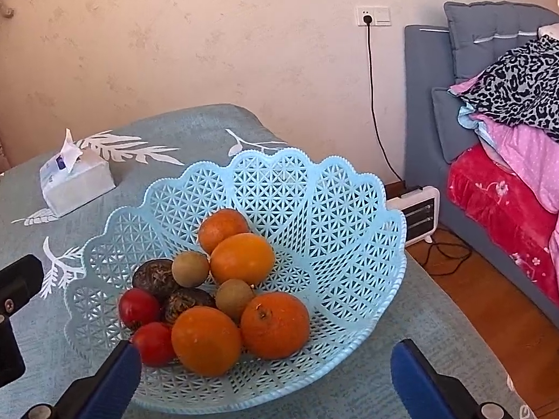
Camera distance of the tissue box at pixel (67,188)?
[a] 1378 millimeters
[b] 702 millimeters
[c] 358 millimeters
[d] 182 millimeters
[c]
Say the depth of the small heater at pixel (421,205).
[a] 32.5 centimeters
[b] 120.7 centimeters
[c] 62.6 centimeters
[b]
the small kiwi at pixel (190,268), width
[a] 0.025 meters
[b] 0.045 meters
[a]
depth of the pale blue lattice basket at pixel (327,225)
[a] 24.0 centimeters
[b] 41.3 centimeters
[a]
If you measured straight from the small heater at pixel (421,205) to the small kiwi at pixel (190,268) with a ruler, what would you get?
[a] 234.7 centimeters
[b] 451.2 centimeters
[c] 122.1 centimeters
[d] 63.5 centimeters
[c]
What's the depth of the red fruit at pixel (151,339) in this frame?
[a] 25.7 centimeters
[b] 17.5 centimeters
[b]
